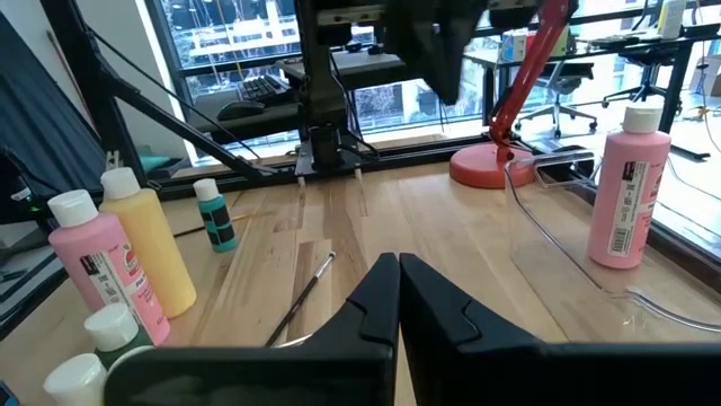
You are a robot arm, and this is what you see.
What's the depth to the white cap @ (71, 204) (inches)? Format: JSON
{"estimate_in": 11.4}
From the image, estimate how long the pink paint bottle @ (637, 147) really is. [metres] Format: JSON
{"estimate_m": 0.166}
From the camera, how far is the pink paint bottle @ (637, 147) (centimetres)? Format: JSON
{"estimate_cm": 32.4}
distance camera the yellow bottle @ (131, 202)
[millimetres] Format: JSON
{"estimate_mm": 340}
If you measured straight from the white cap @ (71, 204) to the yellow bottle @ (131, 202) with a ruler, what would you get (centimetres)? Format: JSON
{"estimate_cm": 5.2}
